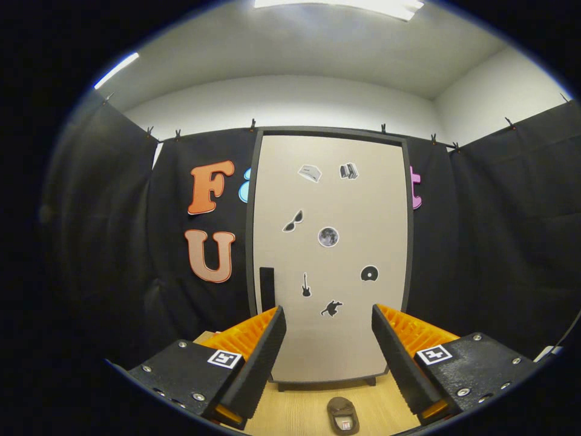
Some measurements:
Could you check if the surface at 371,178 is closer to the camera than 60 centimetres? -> Yes.
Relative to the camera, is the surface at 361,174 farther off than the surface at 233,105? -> No.
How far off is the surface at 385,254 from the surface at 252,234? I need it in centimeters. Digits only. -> 27.6
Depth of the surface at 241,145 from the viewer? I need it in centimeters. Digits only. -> 100.6
